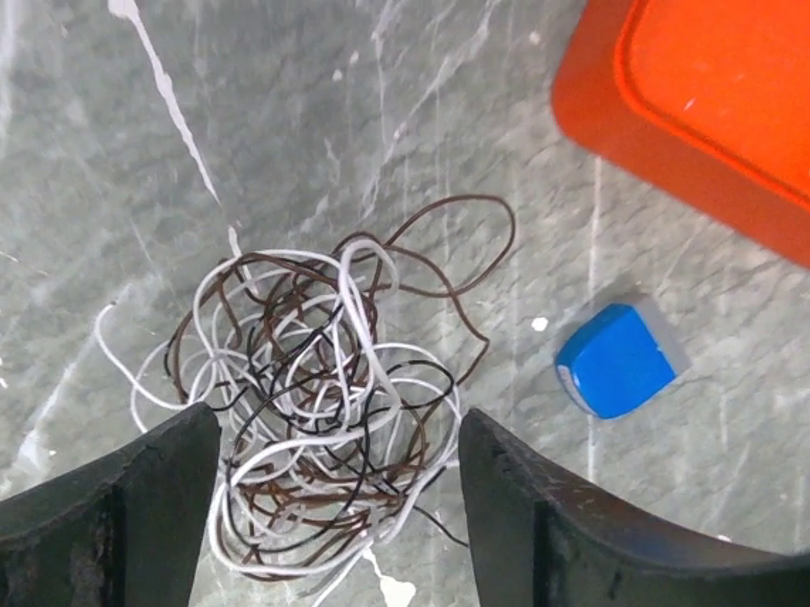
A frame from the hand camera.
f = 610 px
What does the small blue block measure across? Write numbers in words.
=> Six centimetres.
Estimate the true distance between the orange tray near (778, 107) and the small blue block near (620, 360). Write numbers in words.
=> Sixteen centimetres.
